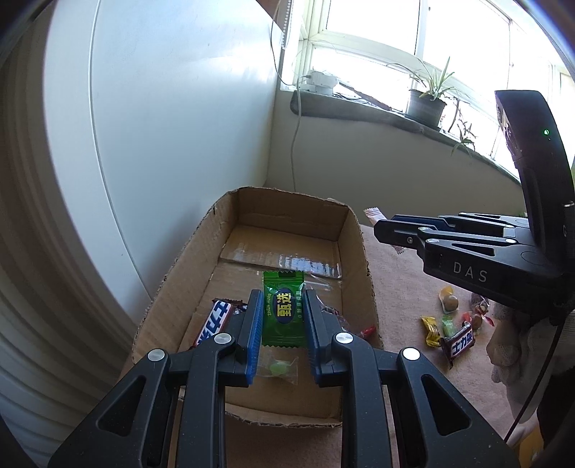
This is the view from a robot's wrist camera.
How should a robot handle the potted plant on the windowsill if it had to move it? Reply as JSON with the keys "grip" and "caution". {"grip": "Hold the pot firmly around its sides, not by the leaves", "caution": "Keep it upright and move slowly so that soil does not spill"}
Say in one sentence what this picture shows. A black gripper is holding a small green and black item over an open cardboard box on a surface near a window.
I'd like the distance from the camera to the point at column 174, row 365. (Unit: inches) 2.5
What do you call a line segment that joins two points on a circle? A chord
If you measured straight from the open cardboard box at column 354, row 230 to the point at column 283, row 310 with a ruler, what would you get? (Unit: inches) 6.8
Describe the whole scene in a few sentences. A black two-fingered gripper holds a small green and black item above an open cardboard box that has a few things inside. To the right, another black device is held by a gloved hand near a scattering of small colourful items on a pale surface. Behind them are a pale wall and a bright window with a potted plant on its sill.
